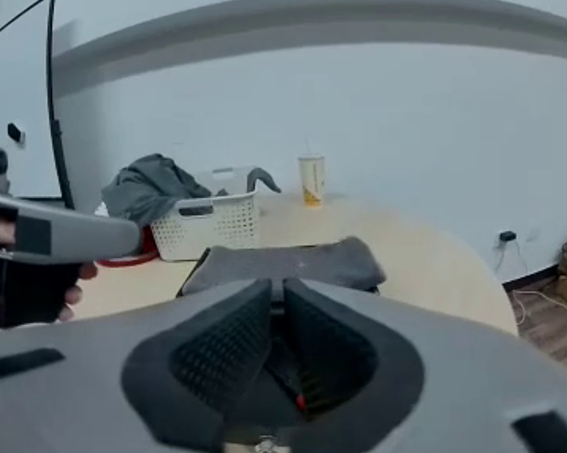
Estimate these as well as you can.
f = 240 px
Operator: Along the viewing direction, how far away is the surface at (339, 235) in mm? Return JSON.
Robot: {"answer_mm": 562}
Operator: Which one is less deep in the scene, the surface at (292, 235) or the surface at (498, 130)? Return JSON.
Robot: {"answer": "surface at (292, 235)"}
Operator: What's the distance from my viewpoint to the surface at (485, 175) in mm? Return JSON.
Robot: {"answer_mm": 890}
Operator: How far is the surface at (122, 8) from where the picture was taken in mm? Return JSON.
Robot: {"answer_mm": 563}
Operator: Determine whether the surface at (485, 276) is located at a distance greater than 700 mm from the camera. Return JSON.
Robot: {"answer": false}
Operator: need distance the surface at (122, 8) to the surface at (194, 243)
Answer in mm. Return JSON.
Robot: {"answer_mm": 963}
Operator: Please report the distance between the lens and the surface at (194, 243). Answer in mm. Return JSON.
Robot: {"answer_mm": 491}
